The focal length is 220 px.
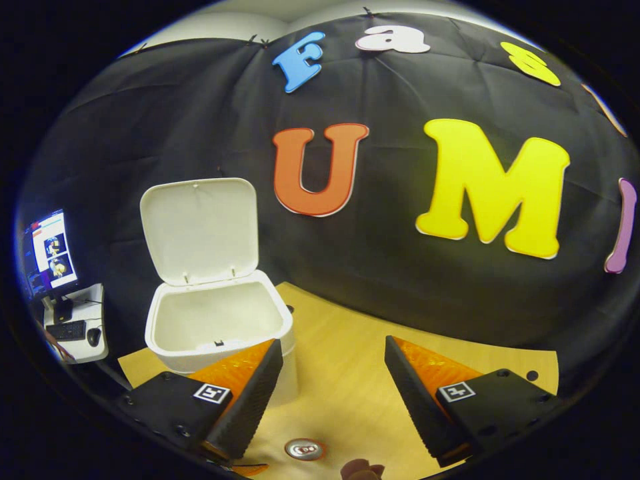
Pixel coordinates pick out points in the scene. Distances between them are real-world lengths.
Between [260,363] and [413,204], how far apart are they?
1.404 feet

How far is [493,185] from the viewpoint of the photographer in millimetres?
306

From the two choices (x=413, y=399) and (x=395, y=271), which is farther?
(x=395, y=271)

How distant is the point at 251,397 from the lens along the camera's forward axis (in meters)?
0.07

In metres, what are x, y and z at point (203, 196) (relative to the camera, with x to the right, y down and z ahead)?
(-0.182, -0.077, 0.289)

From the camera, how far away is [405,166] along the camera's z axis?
0.41m

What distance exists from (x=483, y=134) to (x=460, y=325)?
515 mm

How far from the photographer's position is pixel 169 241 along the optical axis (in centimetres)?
28.4

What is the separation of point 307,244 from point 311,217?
8.9 centimetres

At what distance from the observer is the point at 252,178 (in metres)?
0.69

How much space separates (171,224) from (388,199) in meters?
0.43

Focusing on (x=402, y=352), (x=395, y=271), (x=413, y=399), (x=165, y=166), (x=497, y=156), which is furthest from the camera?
(x=165, y=166)

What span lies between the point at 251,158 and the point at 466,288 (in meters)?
0.78

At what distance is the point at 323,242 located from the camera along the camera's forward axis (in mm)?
570

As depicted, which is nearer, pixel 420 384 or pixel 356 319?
pixel 420 384

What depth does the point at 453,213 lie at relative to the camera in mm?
367

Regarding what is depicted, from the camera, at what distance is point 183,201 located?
0.901ft

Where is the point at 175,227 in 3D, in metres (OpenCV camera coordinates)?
(-0.232, -0.024, 0.282)

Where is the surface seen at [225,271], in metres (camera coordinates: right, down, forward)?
(-0.168, 0.061, 0.349)

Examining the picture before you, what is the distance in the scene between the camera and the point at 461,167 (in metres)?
0.34

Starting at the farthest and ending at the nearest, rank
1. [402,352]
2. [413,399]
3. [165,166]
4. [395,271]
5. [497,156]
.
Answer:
[165,166], [395,271], [497,156], [402,352], [413,399]

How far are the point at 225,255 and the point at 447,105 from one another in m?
0.59

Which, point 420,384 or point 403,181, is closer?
point 420,384
